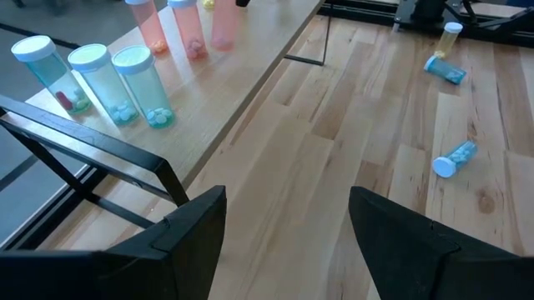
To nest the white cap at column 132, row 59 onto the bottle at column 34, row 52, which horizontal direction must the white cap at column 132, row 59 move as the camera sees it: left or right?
left
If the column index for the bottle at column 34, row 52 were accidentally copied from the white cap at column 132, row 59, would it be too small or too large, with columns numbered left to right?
too large
